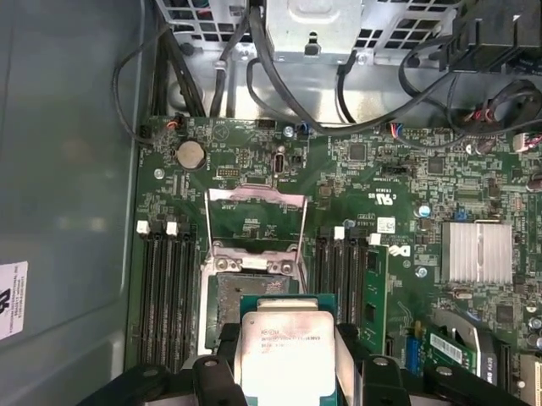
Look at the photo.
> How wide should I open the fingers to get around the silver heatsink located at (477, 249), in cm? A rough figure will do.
5 cm
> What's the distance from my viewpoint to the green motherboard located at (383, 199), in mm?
246 mm
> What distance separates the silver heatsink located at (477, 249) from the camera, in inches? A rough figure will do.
9 in
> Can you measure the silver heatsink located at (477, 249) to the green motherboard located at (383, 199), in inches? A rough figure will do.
3 in
